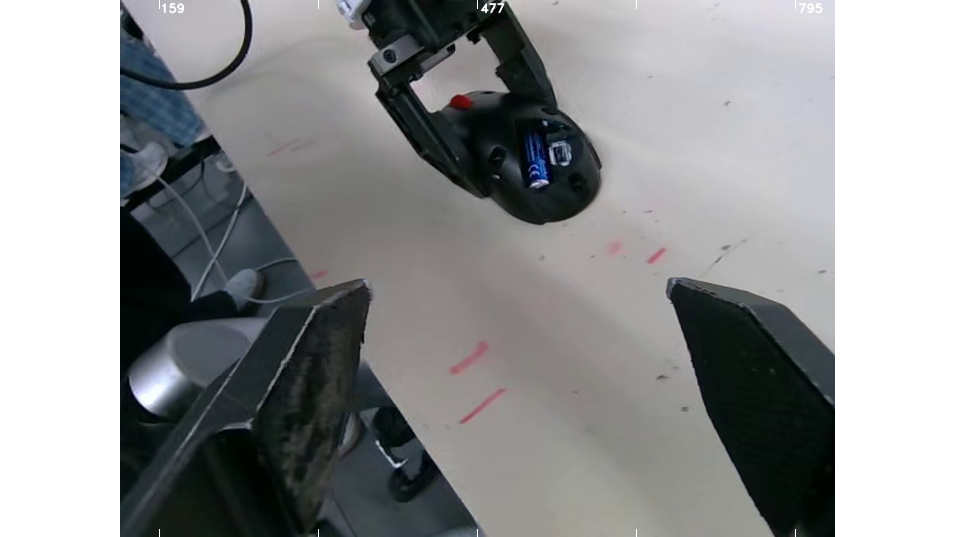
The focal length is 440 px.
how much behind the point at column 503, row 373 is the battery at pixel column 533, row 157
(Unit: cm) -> 3.1
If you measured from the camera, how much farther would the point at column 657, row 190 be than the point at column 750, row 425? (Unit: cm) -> 14.8
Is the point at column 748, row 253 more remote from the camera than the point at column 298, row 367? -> Yes.
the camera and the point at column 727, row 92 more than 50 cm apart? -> No.
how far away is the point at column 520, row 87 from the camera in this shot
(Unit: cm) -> 25.2
